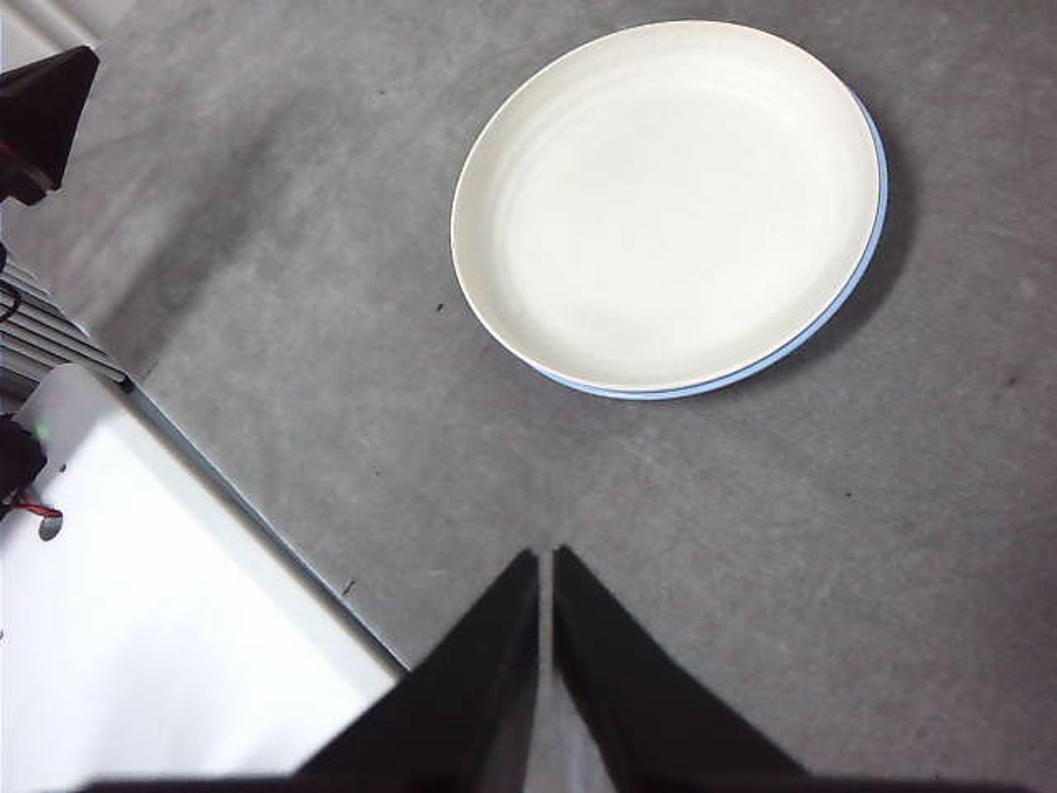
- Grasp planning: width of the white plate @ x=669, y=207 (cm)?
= 19.7
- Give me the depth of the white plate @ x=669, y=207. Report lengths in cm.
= 38.3
